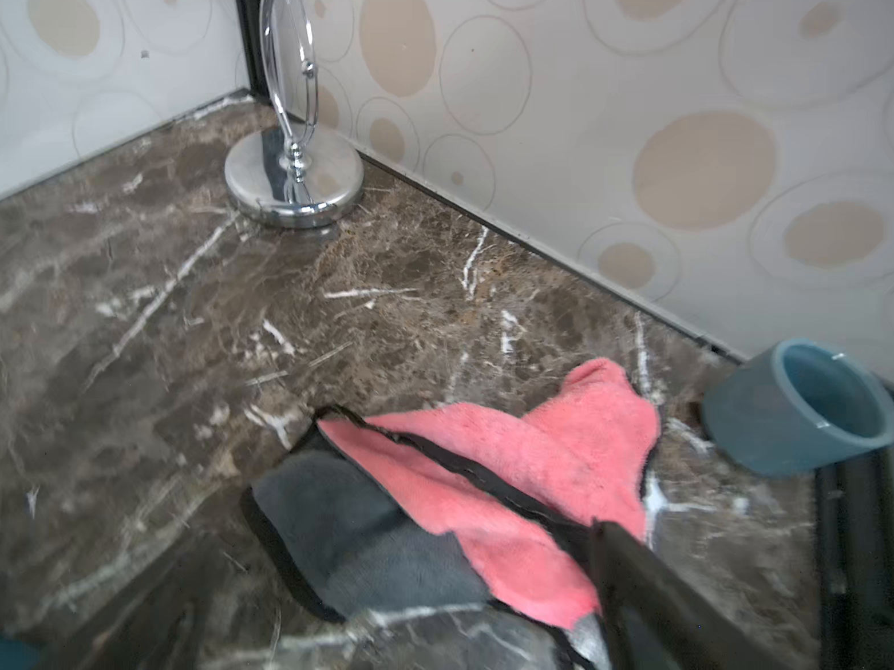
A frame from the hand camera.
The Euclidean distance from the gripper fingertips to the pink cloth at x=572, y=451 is 7 inches.
